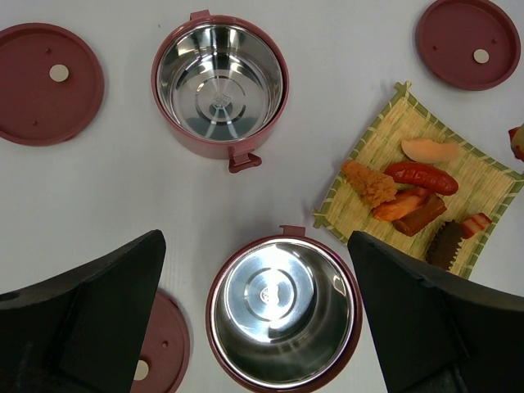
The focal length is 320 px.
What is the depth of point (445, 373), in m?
0.08
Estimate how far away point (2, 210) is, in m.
0.35
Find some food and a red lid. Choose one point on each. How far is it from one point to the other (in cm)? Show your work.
Food: at (406, 172), depth ≈ 38.7 cm
Red lid: at (51, 77), depth ≈ 36.8 cm
Difference in the image plane ≈ 43.5 cm
Depth difference = 38.7 − 36.8 = 1.9 cm
Distance = √(difference in the image plane² + depth difference²) = √(43.5² + 1.9²) = 43.5 cm
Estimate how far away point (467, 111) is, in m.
0.43
